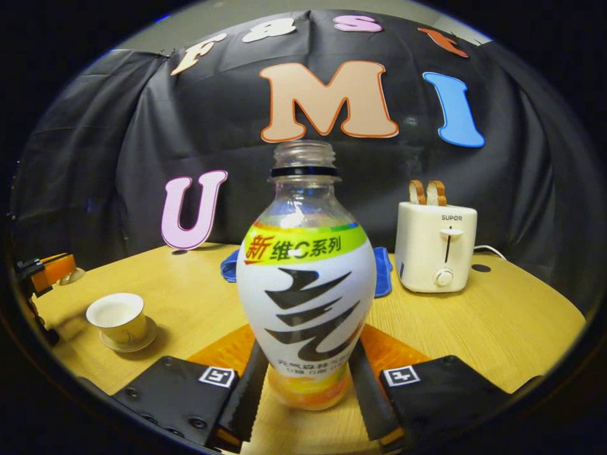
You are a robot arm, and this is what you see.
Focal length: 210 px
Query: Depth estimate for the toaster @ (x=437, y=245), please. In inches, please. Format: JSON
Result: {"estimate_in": 11.1}
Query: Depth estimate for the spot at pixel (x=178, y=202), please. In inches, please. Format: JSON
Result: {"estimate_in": 27.9}
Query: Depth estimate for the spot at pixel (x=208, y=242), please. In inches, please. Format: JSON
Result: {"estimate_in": 30.1}
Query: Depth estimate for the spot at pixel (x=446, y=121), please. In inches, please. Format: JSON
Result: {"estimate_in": 17.1}
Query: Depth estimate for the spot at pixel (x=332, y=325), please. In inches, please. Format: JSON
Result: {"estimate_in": 3.0}
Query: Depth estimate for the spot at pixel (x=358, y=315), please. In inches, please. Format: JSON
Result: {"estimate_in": 3.2}
